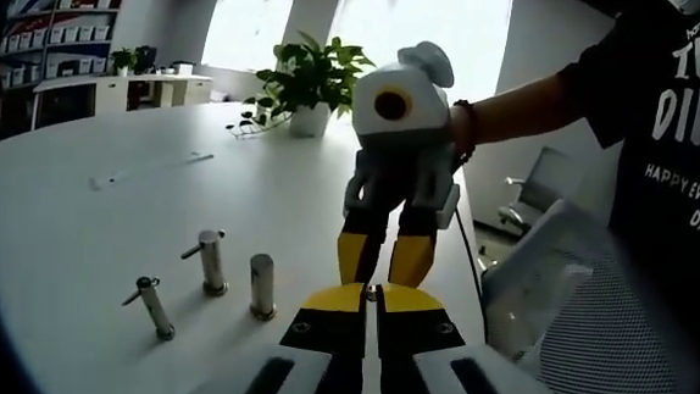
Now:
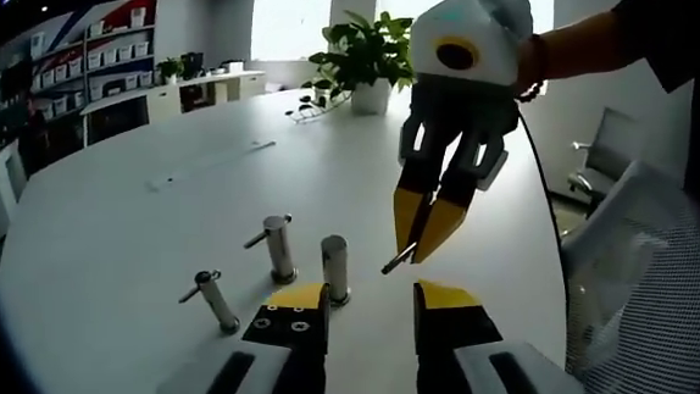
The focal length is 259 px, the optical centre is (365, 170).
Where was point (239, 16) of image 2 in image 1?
[199, 17]
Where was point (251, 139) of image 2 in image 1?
[191, 149]
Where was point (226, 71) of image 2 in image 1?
[175, 72]
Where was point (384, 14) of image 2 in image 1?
[336, 39]
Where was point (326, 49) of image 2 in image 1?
[274, 67]
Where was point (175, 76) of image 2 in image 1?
[126, 68]
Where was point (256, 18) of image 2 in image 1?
[214, 22]
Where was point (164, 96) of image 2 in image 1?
[112, 88]
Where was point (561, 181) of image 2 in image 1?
[492, 213]
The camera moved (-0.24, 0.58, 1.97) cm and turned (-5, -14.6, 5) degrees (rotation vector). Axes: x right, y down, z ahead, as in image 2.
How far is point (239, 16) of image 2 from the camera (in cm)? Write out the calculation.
In image 1: (199, 17)
Lens distortion: too large to triangulate
Depth: about 378.2 cm
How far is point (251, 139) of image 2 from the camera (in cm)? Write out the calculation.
In image 1: (191, 149)
Lens distortion: too large to triangulate
Depth: about 57.6 cm
